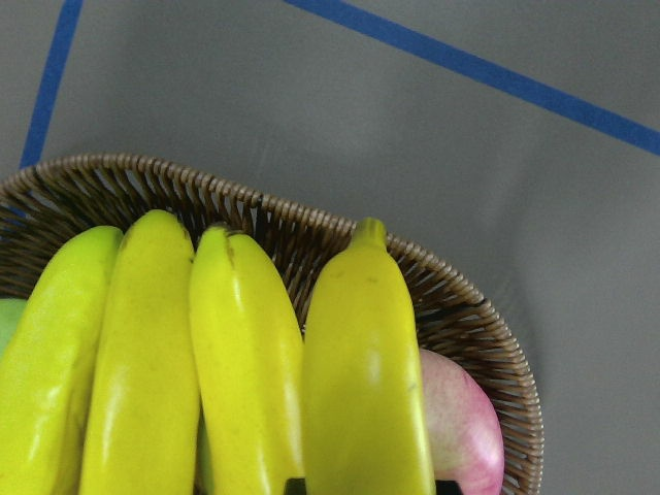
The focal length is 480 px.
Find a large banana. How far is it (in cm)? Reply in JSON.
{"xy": [365, 437], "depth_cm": 12.6}
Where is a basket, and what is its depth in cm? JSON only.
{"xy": [63, 196], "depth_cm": 22.2}
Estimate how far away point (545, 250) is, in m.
0.244
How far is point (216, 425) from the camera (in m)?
0.170
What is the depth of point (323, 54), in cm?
23.5
